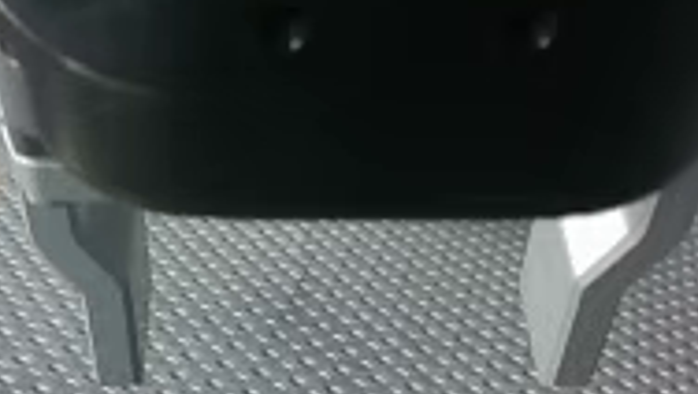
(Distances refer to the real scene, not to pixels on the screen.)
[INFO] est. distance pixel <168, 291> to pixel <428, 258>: 18.0 cm
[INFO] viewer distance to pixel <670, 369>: 65.5 cm
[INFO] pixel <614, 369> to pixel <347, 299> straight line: 15.8 cm
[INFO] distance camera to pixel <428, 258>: 74.1 cm
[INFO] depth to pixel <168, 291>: 65.6 cm
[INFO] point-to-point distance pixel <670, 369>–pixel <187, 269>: 28.8 cm
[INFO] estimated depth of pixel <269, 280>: 68.5 cm
